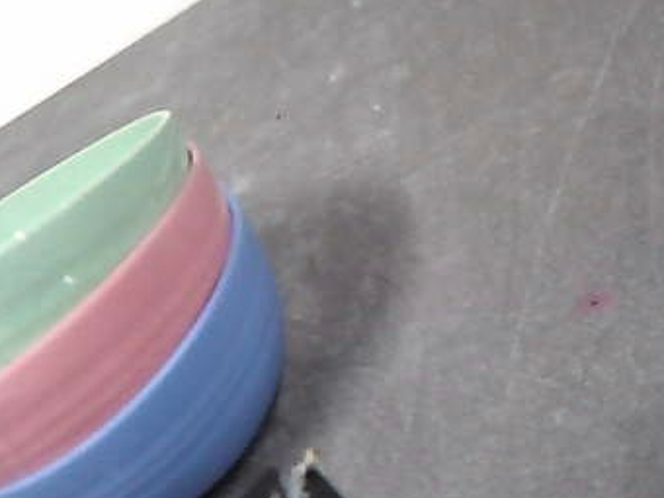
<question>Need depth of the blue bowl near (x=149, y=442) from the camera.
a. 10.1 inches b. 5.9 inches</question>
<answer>a.</answer>
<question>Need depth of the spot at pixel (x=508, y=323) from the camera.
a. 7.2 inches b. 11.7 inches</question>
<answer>b.</answer>
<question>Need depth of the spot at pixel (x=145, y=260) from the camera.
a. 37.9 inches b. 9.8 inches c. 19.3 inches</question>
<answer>b.</answer>
